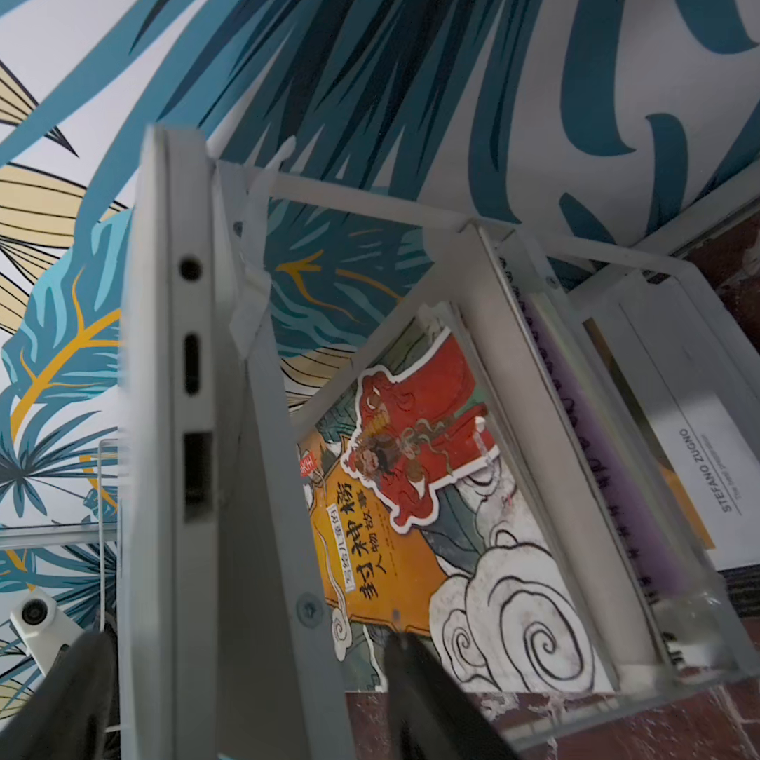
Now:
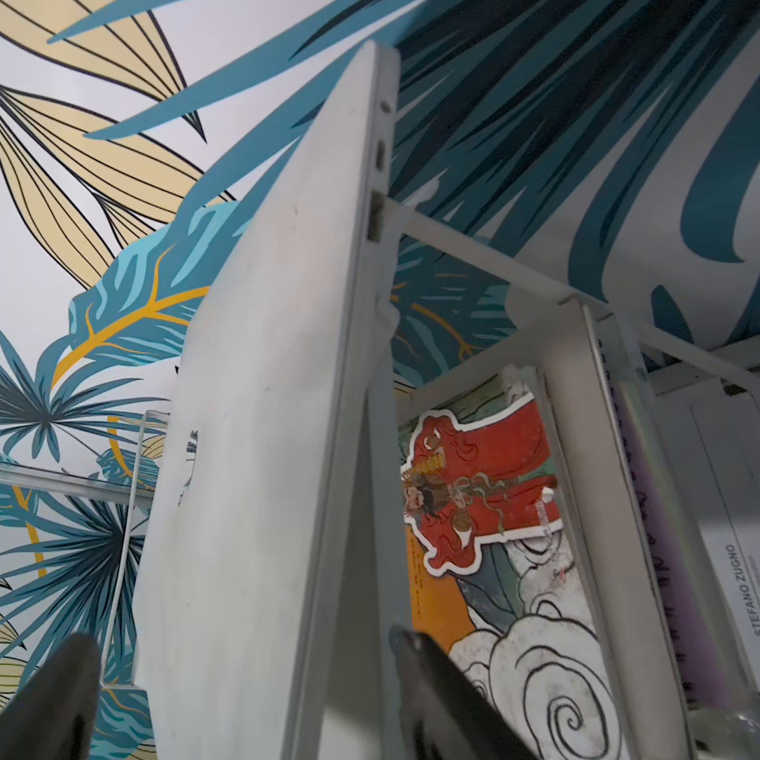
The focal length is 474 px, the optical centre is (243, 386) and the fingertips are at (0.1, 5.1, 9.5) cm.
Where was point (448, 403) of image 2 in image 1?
[379, 358]
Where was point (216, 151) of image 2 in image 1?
[90, 162]
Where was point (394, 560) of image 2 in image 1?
[299, 551]
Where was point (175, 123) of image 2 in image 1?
[40, 144]
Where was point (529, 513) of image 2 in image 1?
[470, 447]
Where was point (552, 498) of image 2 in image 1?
[485, 426]
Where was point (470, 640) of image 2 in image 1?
[444, 589]
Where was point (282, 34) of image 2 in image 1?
[114, 28]
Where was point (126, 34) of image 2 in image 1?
out of view
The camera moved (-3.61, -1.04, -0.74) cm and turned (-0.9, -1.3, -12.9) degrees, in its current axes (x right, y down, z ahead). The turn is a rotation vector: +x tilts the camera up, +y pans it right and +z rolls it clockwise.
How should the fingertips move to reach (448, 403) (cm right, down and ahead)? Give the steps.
Same point in image 1: (379, 358)
Lens distortion: small
With the camera's turn undone = (379, 358) rotated by (0.9, 1.3, 12.9) degrees = (394, 383)
Disparity in x = 394 − 448 = -54 px
Pixels from centre = 394 − 243 = 151 px
Depth = (focal length × move right − pixels from centre × move ahead) / disparity = (474 × (-3.61) − 151 × (-0.74)) / (-54) = (-1711.14 − (-111.74)) / (-54) = -1599.4 / (-54) = 29.6 cm
Right of the camera = (x − centre x) × depth / focal length = (448 − 243) × 29.6 / 474 = 12.8 cm
Down from the camera = (y − centre y) × depth / focal length = (403 − 386) × 29.6 / 474 = 1.1 cm
From the fingertips = (right, down, depth) − fingertips = (12.8, 1.1, 29.6) − (0.1, 5.1, 9.5) = (12.7, -4.0, 20.1) cm
Is that point where the fingertips would close? no
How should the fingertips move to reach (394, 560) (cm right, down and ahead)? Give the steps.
Same point in image 1: (299, 551)
Lens distortion: small
With the camera's turn undone = (299, 551) rotated by (0.9, 1.3, 12.9) degrees = (272, 553)
Disparity in x = 272 − 394 = -122 px
Pixels from centre = 272 − 243 = 29 px
Depth = (focal length × move right − pixels from centre × move ahead) / disparity = (474 × (-3.61) − 29 × (-0.74)) / (-122) = (-1711.14 − (-21.46)) / (-122) = -1689.68 / (-122) = 13.8 cm
Right of the camera ≈ 4.4 cm
Down from the camera ≈ 4.8 cm
From the fingertips = (right, down, depth) − fingertips = (4.4, 4.8, 13.8) − (0.1, 5.1, 9.5) = (4.3, -0.3, 4.3) cm
Is that point where the fingertips would close? no
